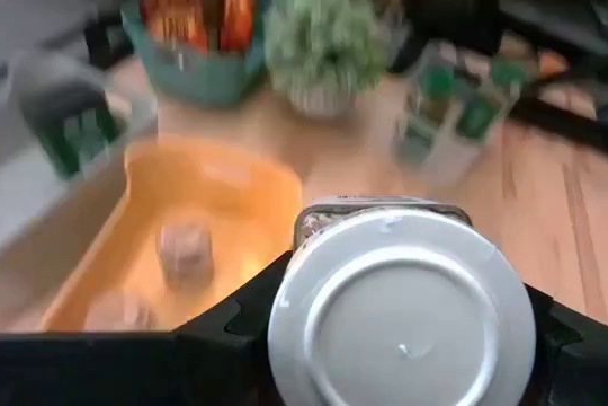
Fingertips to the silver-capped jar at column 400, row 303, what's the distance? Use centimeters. 5.1 centimeters from the fingertips.
